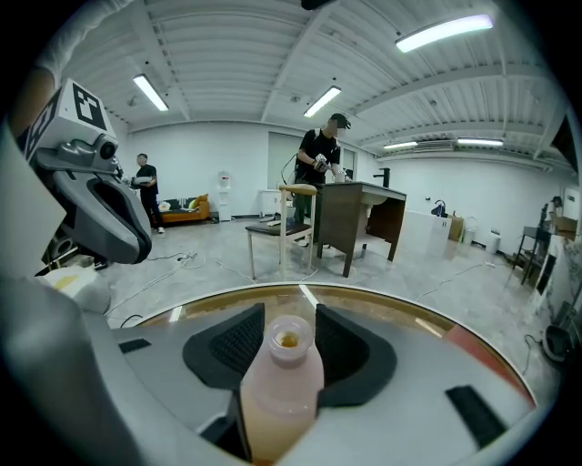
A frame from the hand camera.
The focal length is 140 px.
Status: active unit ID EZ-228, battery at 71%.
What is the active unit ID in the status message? EZ-228
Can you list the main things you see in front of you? I see a bottle between black gripper jaws, a round table edge, a chair, a desk, an orange sofa and two people in dark clothes.
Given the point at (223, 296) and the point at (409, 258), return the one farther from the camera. The point at (409, 258)
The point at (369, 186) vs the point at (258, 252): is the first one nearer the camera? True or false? True
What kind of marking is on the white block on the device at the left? It has a square black-and-white marker pattern, like a fiducial tag.
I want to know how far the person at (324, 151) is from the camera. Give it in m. ~1.39 meters
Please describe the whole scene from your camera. I'm looking through a wide fisheye lens into a bright white room with a ribbed ceiling, strip lights and a shiny floor. A bottle sits between my black gripper jaws, with a rounded table edge just beyond. Further back, a person in a cap stands at a desk near a chair, and another person in dark clothes stands to the left.
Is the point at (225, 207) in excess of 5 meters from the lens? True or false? False
